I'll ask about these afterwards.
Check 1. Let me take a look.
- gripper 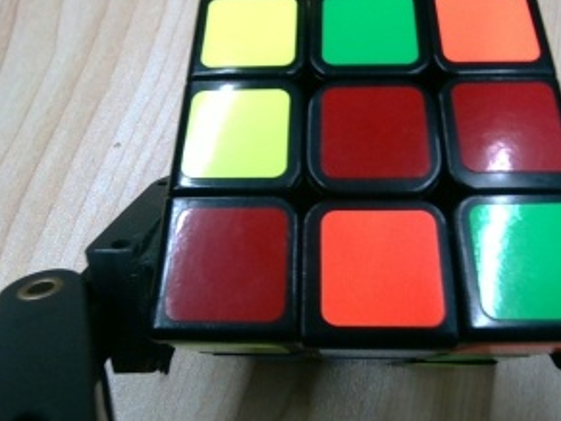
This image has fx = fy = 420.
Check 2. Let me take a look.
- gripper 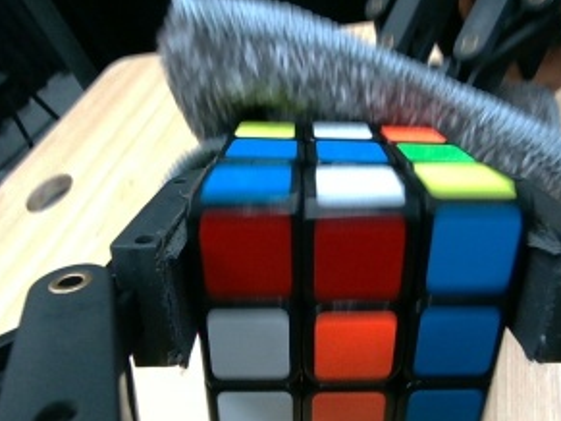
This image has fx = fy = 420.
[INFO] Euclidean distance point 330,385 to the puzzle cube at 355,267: 28 mm
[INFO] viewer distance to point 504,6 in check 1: 76 mm
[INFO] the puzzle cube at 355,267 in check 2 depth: 74 mm
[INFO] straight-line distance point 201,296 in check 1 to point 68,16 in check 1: 136 mm
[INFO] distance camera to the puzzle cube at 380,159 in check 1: 66 mm
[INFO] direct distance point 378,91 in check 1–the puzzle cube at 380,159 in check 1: 13 mm
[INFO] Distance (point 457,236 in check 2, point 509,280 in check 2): 15 mm
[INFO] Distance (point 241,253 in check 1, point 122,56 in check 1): 108 mm
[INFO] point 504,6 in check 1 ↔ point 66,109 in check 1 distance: 125 mm
